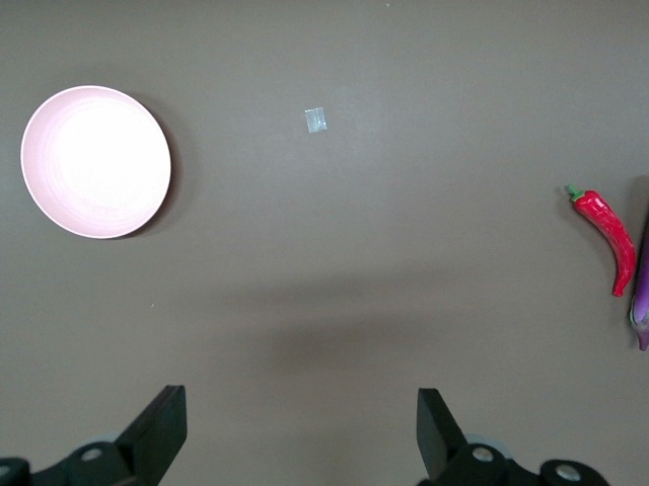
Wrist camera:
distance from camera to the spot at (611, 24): 19.8 inches
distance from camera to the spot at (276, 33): 20.2 inches
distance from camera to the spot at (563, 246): 21.4 inches
